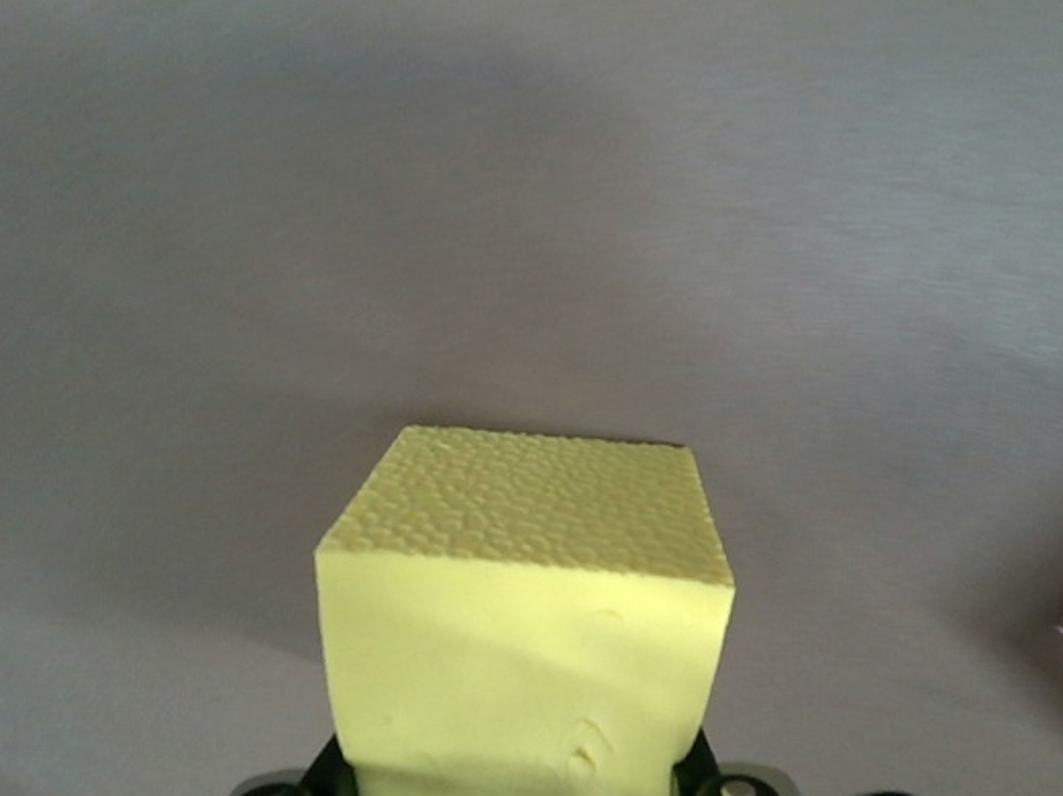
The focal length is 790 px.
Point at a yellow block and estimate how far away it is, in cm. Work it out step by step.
Location: (527, 588)
Opposite edges: (325, 649), (710, 680)
Apparent span = √((710 - 325)² + (680 - 649)²) = 386 px
Physical span ≈ 5.8 cm
Distance = focal length × physical span / apparent span = 790 × 5.8 / 386 = 11.9 cm
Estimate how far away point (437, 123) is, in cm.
14.9
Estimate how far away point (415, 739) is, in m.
0.12
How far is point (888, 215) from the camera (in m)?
0.15
